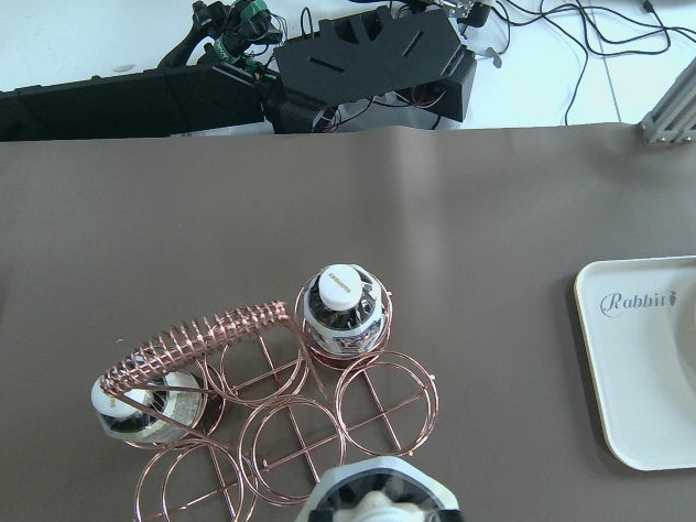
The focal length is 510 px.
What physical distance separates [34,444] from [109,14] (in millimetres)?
731

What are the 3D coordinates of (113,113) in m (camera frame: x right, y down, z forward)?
(-0.313, -0.197, 0.687)

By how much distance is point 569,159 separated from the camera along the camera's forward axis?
0.628 m

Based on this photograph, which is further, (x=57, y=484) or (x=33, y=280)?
(x=33, y=280)

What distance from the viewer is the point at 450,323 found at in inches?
21.80

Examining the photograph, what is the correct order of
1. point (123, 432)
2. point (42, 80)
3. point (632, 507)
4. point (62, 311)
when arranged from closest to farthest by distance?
point (123, 432)
point (632, 507)
point (62, 311)
point (42, 80)

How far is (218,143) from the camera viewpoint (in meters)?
0.652

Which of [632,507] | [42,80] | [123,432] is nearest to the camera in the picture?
[123,432]

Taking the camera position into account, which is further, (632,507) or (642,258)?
(642,258)

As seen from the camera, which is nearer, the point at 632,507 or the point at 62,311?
the point at 632,507

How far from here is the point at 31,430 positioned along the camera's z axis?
522 mm

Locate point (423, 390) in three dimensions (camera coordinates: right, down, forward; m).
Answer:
(0.078, 0.133, 0.526)

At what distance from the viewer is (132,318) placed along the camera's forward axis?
56.5cm

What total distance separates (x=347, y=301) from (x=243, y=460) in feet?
0.769

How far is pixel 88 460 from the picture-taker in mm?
510

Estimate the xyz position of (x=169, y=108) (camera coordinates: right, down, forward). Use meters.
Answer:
(-0.241, -0.205, 0.692)

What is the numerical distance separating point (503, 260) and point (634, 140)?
241mm

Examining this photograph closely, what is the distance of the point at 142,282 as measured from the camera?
1.906 ft

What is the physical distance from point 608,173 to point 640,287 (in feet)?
0.485

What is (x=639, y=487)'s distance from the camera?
48.8 centimetres

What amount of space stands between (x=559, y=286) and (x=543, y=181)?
5.31 inches

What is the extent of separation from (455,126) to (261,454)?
54.1cm

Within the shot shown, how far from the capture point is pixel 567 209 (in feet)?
1.973
